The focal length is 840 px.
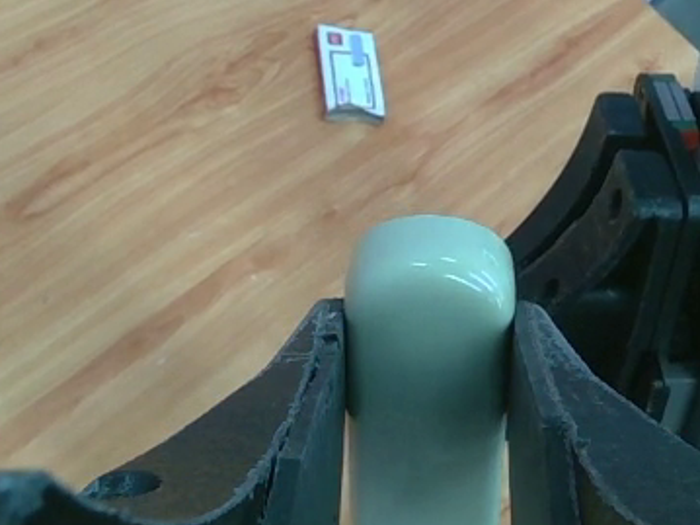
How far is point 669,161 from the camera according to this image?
7.71 inches

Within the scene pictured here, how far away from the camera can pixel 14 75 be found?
19.21 inches

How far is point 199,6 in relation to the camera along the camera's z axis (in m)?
0.546

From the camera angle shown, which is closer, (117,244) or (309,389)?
(309,389)

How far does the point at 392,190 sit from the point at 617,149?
1.077ft

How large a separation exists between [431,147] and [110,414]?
10.22 inches

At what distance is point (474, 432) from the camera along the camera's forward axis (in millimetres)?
142

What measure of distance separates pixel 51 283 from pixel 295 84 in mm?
195

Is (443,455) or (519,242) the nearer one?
(443,455)

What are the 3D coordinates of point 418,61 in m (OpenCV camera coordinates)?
(0.049, -0.141, 0.583)

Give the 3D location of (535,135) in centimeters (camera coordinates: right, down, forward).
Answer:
(13.3, -9.0, 58.7)

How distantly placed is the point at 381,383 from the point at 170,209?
1.184ft

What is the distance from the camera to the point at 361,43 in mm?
559

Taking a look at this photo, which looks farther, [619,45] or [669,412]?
[619,45]

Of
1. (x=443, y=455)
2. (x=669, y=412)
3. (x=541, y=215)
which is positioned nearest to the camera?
(x=443, y=455)

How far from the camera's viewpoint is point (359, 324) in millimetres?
136

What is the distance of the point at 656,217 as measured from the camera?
0.603 feet

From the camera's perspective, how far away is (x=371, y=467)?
5.87 inches

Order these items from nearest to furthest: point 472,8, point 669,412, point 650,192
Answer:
point 650,192 → point 669,412 → point 472,8

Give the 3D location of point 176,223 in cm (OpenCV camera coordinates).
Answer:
(-9.4, -2.2, 48.0)

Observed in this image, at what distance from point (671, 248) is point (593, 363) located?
4.8 centimetres

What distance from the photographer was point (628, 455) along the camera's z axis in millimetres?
81

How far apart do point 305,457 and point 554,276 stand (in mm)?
143
